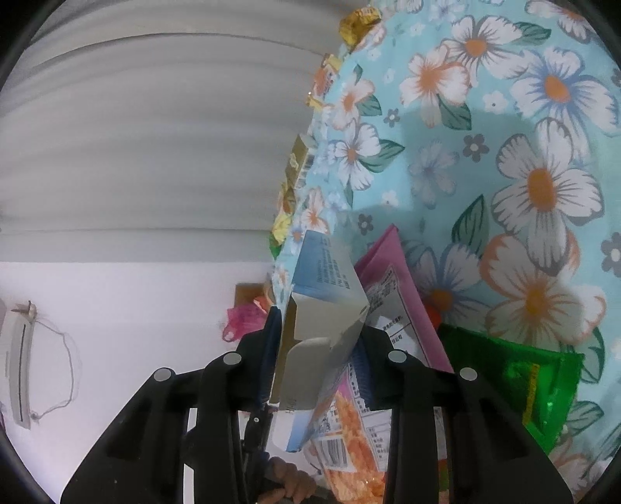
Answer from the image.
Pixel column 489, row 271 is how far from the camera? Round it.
0.10 meters
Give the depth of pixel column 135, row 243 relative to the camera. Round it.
0.97 meters
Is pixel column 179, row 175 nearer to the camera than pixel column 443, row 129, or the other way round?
pixel column 443, row 129
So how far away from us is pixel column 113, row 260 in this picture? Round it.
0.87 meters
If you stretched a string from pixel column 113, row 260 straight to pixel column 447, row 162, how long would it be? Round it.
1.31 meters
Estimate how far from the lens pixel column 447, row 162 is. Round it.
0.12 meters
